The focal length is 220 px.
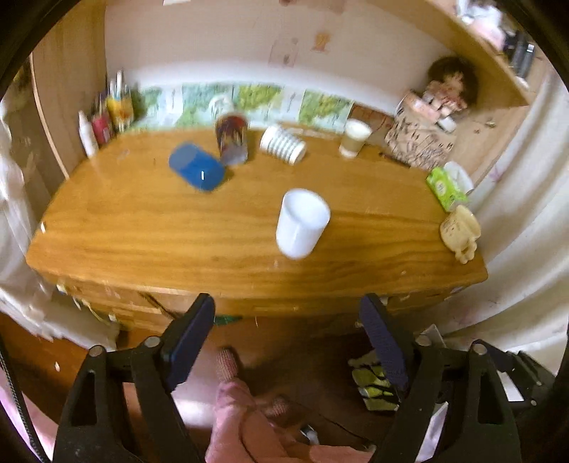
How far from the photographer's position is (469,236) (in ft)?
1.17

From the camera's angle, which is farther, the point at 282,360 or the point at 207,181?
the point at 282,360

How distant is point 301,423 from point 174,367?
1010 mm

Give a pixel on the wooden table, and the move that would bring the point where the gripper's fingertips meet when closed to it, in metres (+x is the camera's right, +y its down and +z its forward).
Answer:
(142, 228), offset (-0.242, -0.051, 0.184)

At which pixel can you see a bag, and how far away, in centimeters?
[421, 141], 51.2 centimeters

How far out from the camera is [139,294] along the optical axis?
1.040ft

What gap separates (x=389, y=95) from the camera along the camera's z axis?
52.3 centimetres

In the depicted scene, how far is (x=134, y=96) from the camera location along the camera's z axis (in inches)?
17.74

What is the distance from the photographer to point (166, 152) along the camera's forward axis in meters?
0.43

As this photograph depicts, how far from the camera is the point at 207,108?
21.49 inches

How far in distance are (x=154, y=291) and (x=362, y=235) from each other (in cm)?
36.3

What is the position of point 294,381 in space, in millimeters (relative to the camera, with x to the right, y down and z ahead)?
(39, 639, 828)

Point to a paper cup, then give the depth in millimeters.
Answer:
(354, 137), 484 millimeters

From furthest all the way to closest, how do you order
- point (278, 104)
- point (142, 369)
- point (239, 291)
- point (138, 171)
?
point (278, 104), point (138, 171), point (239, 291), point (142, 369)

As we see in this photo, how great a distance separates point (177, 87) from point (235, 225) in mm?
496

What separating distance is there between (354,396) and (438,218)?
0.88 m

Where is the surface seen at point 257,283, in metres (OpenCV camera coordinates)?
(-0.039, 0.064, 0.303)

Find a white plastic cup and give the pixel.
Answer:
(301,223)

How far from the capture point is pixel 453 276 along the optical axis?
37.8cm

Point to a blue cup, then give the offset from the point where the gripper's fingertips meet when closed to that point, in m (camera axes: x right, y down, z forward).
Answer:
(196,170), offset (-0.152, -0.150, 0.209)

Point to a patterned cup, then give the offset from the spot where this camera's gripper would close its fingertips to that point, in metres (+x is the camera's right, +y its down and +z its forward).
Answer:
(232, 143), offset (-0.102, -0.216, 0.255)

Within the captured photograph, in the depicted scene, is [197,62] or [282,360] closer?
[197,62]

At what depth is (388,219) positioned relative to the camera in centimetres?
42.8
